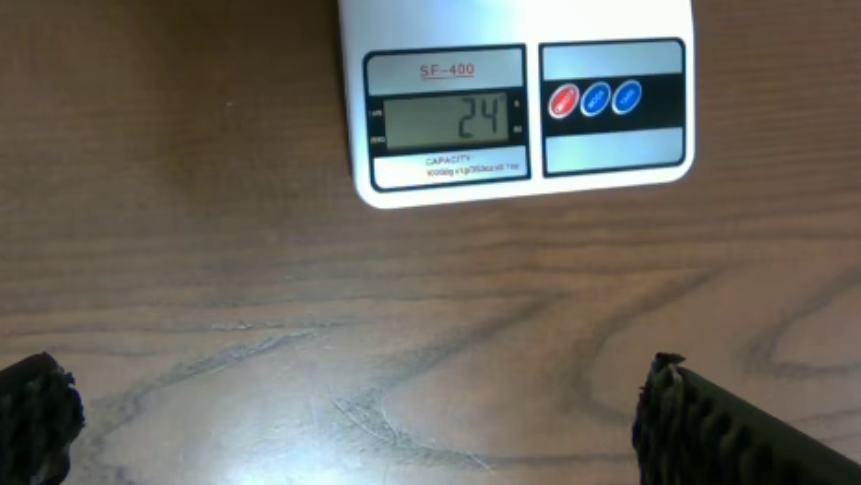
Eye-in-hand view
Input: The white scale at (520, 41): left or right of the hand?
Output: I'd say right.
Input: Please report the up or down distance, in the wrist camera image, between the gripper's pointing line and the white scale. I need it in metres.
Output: Target offset 0.019 m up.
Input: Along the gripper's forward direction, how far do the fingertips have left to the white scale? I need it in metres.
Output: About 0.175 m along the axis.
